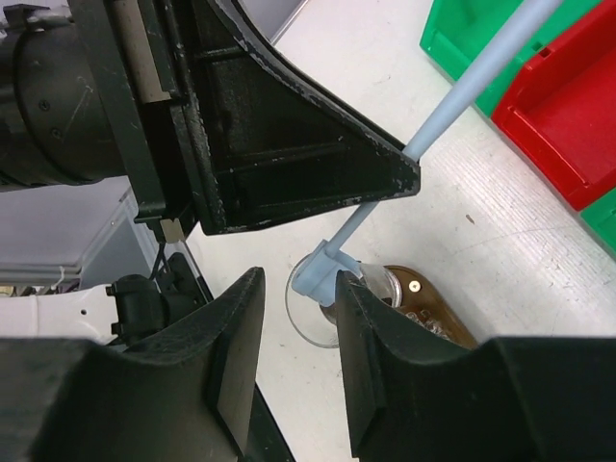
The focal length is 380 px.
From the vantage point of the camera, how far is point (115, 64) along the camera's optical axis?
110 millimetres

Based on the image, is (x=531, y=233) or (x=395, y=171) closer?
(x=395, y=171)

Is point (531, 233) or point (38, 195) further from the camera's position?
point (38, 195)

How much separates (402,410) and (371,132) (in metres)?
0.109

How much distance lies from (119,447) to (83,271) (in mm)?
858

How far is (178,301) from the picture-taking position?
1.795 ft

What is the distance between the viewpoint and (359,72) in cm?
48.9

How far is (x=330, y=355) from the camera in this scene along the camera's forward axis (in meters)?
0.461

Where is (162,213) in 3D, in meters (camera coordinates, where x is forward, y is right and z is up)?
(0.127, -0.048, 0.005)

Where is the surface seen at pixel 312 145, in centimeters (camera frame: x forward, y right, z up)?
(14.3, 0.2, 3.2)

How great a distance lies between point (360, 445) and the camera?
0.277ft

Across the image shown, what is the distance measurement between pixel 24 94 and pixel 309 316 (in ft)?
0.902

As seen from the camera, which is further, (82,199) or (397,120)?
(82,199)

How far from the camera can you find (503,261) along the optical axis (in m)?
0.374

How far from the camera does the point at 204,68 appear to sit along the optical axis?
0.127m

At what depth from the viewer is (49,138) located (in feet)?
0.425

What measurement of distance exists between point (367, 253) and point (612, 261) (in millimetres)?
232
